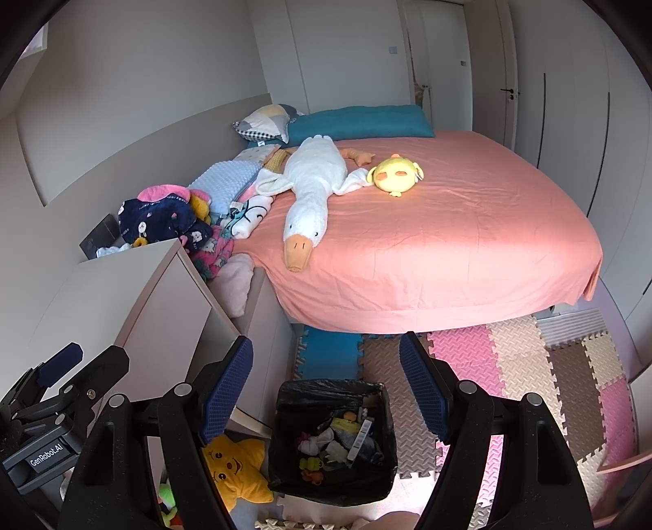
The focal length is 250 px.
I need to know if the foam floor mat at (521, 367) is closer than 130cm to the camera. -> Yes
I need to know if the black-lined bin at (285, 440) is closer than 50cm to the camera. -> No
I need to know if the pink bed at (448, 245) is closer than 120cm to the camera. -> Yes
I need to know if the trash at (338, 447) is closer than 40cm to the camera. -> No
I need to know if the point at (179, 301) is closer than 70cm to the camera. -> Yes
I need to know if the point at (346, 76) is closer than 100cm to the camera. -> No
